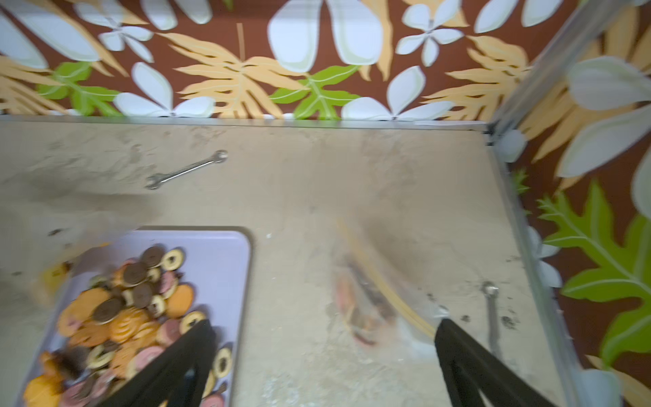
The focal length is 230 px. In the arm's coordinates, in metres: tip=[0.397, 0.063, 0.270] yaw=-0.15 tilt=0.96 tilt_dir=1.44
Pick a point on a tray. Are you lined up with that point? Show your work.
Tray: at (218, 250)
Where the gripper would land if lowered vertically: (330, 334)
Gap right in the image ≈ -0.181 m
Gap up in the image ≈ 0.109 m
Image right, in the arm's axes = (cos(yaw), sin(yaw)) = (cos(-0.15), sin(-0.15)) = (0.989, -0.149)
Image up, in the arm's axes = (-sin(yaw), cos(yaw)) = (0.149, 0.989)
Move = gap right · image right + gap up · image up = -0.181 · (0.989, -0.149) + 0.109 · (0.149, 0.989) = (-0.163, 0.135) m
Target = tip + move = (0.397, 0.063) + (-0.163, 0.135) = (0.234, 0.198) m
Length of the move = √((-0.163)² + 0.135²) = 0.212 m
Lined up (within 0.02 m)? 0.212 ≥ 0.02, so no
